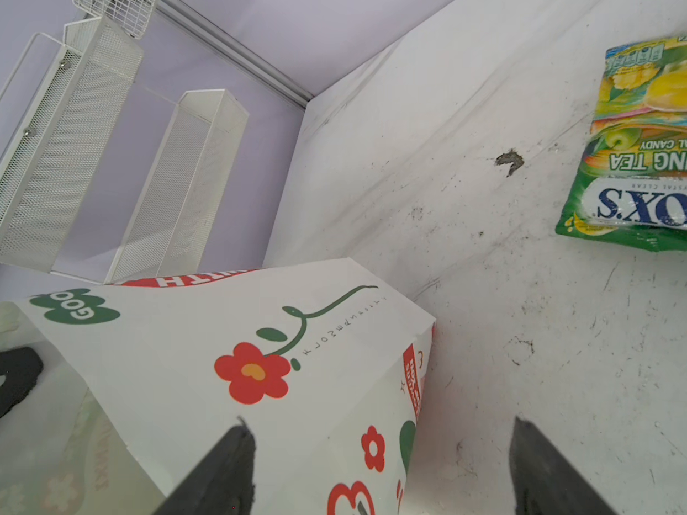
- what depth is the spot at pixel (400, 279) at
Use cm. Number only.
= 42.6
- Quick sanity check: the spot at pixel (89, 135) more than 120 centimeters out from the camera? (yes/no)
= No
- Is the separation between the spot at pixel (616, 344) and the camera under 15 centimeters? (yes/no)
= No
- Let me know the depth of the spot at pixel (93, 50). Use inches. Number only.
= 19.9
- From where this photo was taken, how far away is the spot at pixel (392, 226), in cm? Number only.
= 46.5
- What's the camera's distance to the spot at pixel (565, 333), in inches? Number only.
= 10.5
